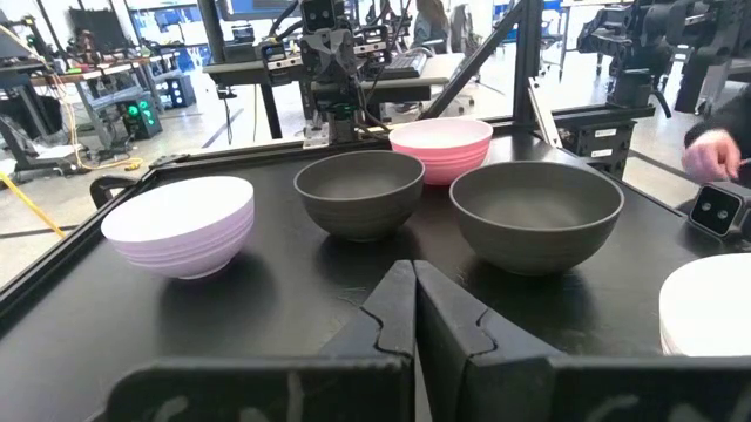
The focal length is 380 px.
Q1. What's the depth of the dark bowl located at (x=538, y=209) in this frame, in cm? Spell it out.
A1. forty-one centimetres

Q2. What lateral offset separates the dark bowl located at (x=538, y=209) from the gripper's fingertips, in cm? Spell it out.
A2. right: sixteen centimetres

